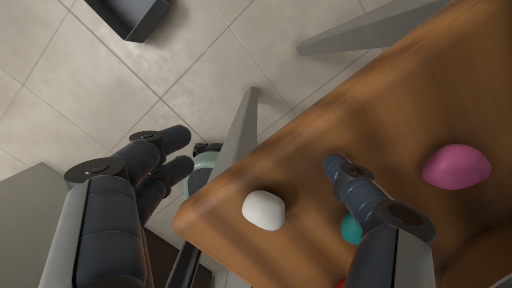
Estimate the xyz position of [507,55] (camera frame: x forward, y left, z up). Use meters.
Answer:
(0.107, -0.149, 0.052)

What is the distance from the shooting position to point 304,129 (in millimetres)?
132

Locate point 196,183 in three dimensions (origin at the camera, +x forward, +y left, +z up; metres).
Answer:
(0.873, 0.288, -0.191)

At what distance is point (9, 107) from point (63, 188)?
522mm

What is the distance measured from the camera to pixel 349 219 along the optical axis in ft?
0.460

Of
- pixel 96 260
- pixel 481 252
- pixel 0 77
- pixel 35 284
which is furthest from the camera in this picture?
pixel 0 77

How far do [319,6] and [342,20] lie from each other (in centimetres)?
12.2

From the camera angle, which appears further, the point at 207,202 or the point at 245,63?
the point at 245,63

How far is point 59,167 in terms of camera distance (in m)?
1.151

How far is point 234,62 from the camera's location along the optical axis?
0.885m

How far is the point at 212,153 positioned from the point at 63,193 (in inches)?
40.88

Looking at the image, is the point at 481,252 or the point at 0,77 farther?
the point at 0,77

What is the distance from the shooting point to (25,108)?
0.992 m

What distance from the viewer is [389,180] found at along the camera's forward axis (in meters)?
0.145

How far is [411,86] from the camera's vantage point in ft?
0.375

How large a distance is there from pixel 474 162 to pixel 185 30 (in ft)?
3.305

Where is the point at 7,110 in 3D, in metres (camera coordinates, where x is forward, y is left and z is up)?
(0.998, 1.375, 0.185)

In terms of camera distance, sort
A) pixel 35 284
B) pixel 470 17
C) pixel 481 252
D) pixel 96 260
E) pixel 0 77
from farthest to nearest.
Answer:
pixel 0 77
pixel 35 284
pixel 481 252
pixel 470 17
pixel 96 260

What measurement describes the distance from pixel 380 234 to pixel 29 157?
5.901 feet

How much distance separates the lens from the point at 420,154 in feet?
0.441

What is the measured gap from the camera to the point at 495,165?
5.43 inches

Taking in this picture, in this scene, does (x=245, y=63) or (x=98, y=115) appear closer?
(x=245, y=63)

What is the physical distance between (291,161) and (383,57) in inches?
3.81
